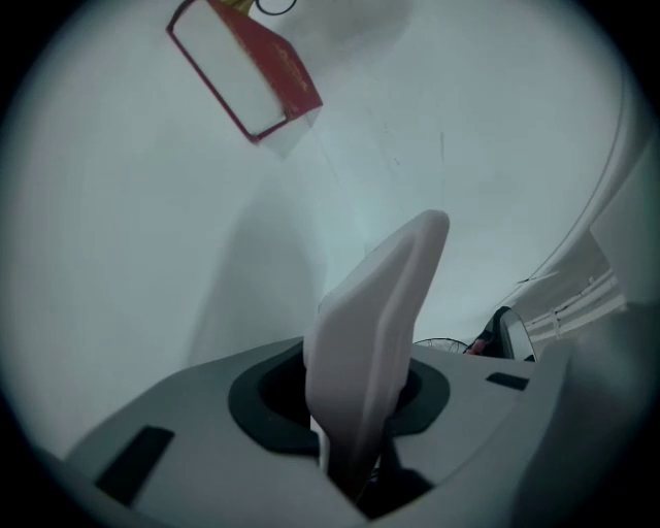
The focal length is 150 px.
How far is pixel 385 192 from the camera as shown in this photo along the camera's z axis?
438 millimetres

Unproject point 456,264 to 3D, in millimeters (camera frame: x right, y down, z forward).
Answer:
(675, 20, 715)

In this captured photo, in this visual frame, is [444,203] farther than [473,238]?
No

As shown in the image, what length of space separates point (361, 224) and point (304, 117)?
37.1 cm

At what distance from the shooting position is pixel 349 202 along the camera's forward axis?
479 mm

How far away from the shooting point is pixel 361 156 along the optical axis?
0.36 meters

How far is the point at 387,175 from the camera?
0.39 metres

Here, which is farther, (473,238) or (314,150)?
(473,238)

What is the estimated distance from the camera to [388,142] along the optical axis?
320mm

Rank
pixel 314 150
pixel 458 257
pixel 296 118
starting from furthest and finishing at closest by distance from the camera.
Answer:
pixel 458 257
pixel 314 150
pixel 296 118

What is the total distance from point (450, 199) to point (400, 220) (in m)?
0.18

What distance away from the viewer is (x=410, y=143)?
0.31m

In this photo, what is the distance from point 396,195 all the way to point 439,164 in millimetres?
156

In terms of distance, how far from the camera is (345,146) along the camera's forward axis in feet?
1.11

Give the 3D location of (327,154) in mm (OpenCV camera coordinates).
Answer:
(-12, -277, 357)

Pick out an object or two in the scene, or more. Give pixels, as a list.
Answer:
- calculator (376,310)

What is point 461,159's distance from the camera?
313 mm

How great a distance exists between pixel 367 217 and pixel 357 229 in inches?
2.19
